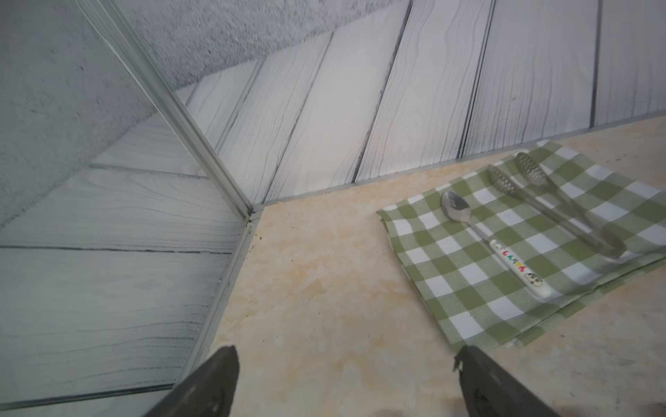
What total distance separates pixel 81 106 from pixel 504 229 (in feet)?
1.890

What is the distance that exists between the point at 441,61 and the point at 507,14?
0.312ft

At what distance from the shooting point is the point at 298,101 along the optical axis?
39.0 cm

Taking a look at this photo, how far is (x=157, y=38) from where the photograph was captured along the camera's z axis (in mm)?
382

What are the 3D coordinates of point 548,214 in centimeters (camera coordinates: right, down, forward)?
(27.3, -0.9, 30.7)

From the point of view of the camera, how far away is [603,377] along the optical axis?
202 millimetres

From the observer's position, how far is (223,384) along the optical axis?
3.26 inches

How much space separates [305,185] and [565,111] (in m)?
0.474

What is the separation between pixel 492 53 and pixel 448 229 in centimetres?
26.4

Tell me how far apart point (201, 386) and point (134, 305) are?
1.171 ft

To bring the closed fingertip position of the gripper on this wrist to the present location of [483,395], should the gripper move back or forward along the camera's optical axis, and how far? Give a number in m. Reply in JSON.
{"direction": "back", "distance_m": 0.019}

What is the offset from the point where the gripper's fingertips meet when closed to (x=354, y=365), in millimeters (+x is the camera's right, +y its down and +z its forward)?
(15, 101, 167)

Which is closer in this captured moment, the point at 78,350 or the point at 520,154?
the point at 78,350

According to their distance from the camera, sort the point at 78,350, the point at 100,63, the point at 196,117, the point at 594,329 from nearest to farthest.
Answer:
the point at 594,329 → the point at 78,350 → the point at 100,63 → the point at 196,117

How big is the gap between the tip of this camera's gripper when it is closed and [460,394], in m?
0.196

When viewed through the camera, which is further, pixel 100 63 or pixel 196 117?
pixel 196 117

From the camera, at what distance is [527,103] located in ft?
1.280

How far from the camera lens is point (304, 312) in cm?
32.3

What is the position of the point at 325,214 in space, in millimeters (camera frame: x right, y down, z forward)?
(-29, -10, 447)

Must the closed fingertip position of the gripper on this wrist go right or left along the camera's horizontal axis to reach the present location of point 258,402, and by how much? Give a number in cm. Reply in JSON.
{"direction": "left", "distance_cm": 9.4}

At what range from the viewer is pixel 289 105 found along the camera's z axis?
15.55 inches

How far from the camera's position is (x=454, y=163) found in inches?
17.40

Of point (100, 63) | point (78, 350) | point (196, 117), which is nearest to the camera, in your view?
point (78, 350)

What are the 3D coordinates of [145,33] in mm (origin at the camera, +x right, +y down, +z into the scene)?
(-318, -285, 377)

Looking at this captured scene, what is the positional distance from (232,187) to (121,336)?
0.915 feet

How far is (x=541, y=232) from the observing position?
295 mm
